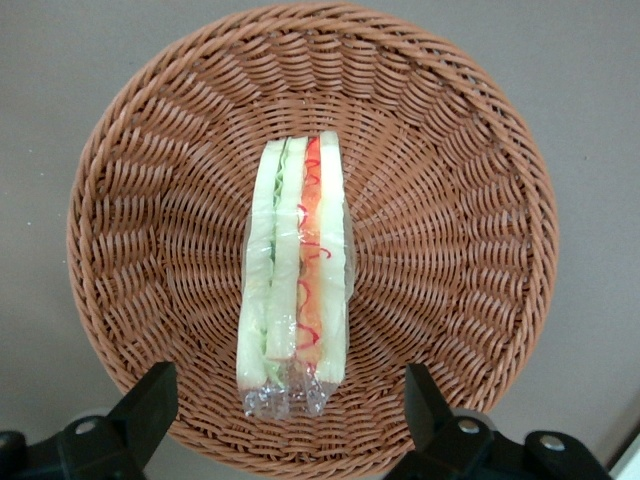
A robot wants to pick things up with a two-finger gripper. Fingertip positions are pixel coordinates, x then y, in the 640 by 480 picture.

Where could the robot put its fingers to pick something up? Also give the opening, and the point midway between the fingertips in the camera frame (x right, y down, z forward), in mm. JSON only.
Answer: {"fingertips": [[218, 291], [379, 282]], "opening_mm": 79, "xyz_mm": [-12, 20, 189]}

